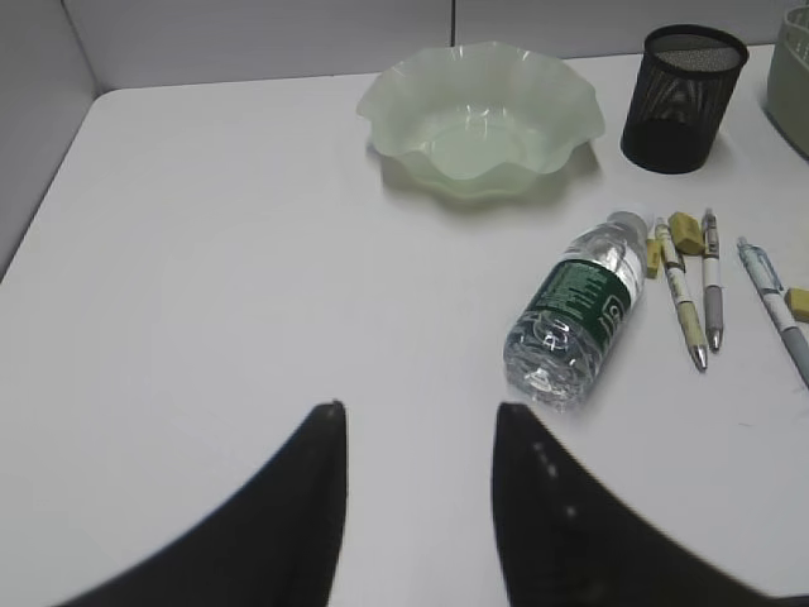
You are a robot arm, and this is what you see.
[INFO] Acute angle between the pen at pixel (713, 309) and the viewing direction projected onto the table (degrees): 19
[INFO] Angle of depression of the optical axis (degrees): 49
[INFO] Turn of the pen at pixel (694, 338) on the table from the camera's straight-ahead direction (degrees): 6
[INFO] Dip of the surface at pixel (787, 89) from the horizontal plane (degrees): 80
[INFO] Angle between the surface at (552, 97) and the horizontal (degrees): 57
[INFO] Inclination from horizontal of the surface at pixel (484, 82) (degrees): 63
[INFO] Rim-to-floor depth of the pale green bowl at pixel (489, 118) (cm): 5.2
